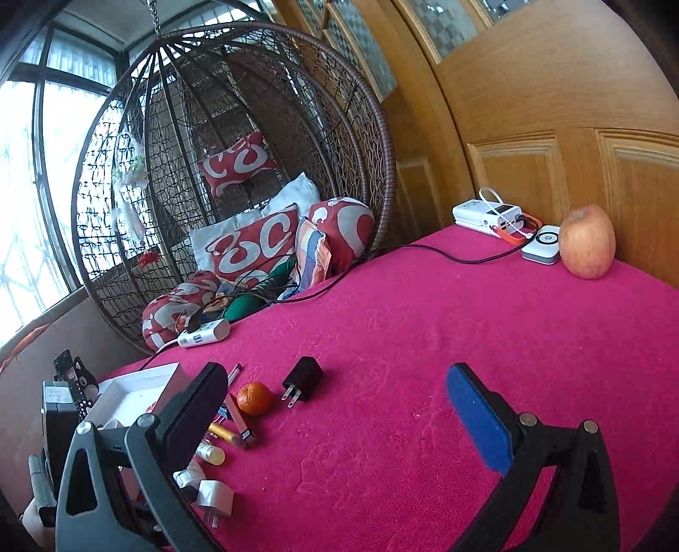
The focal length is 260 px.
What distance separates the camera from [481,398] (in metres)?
0.077

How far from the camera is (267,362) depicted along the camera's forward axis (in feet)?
1.147

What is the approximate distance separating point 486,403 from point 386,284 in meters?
0.339

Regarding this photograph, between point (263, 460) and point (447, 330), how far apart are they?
23.0 centimetres

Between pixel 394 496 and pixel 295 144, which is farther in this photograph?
pixel 295 144

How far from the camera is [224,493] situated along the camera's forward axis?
15.6cm

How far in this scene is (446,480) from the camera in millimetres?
130

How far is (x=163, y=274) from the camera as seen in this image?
0.832 m

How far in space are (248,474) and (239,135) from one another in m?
1.126

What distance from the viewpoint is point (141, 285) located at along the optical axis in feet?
2.370

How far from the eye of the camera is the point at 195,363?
1.394 ft

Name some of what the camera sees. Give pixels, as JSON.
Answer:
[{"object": "apple", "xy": [586, 242]}]

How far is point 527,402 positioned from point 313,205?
59.2 centimetres

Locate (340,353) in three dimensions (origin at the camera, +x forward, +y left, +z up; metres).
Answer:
(0.307, -0.003, -0.080)

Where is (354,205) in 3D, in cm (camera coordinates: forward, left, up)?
(54.9, -3.8, 17.6)

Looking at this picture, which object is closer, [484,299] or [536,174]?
[484,299]

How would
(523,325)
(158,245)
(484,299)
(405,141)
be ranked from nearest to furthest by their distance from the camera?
(523,325) < (484,299) < (405,141) < (158,245)

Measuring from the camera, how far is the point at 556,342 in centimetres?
17.3
